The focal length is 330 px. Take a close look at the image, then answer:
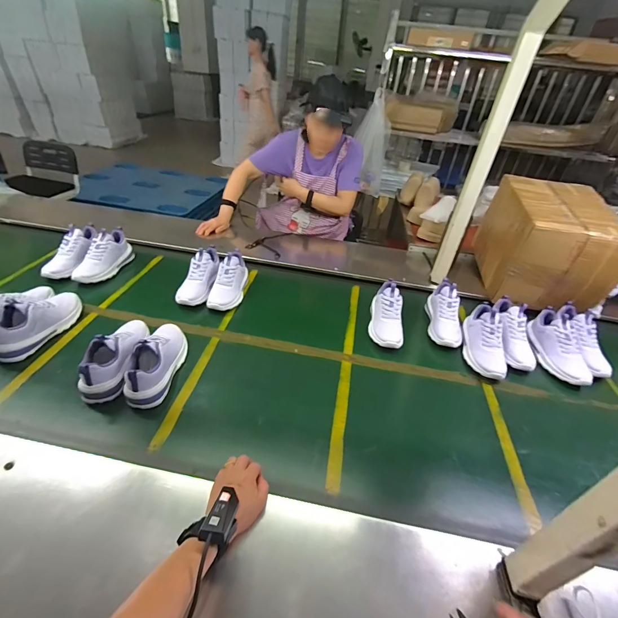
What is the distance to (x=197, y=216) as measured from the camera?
2.582 metres

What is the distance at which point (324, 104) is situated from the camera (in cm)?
112.8

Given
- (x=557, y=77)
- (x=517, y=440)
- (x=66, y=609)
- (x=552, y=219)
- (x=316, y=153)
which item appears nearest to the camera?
(x=66, y=609)

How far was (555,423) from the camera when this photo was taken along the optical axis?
0.682m

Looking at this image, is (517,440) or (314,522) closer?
(314,522)

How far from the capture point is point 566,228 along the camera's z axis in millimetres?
863

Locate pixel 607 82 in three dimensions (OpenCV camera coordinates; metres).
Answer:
(1.762, -1.336, 1.936)

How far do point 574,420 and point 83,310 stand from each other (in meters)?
1.160

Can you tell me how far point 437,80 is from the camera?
6.970ft

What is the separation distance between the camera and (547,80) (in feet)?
6.580

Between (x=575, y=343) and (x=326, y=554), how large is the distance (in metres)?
0.823

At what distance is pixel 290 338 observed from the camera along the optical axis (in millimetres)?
1479

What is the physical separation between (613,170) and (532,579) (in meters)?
2.420

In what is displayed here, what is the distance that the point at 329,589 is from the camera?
0.441 m

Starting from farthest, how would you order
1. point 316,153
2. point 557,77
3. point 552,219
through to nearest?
point 557,77
point 316,153
point 552,219

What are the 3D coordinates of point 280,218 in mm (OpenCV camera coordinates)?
(-131, -416, 1510)

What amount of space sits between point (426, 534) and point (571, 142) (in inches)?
97.22

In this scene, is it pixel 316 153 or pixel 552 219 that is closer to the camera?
pixel 552 219

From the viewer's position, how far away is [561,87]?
2.011 m

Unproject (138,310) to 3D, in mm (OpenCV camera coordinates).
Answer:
(-529, 4, 1021)

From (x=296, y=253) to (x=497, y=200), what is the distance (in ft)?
2.674

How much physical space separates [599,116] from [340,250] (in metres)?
1.943

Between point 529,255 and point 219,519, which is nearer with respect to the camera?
point 219,519
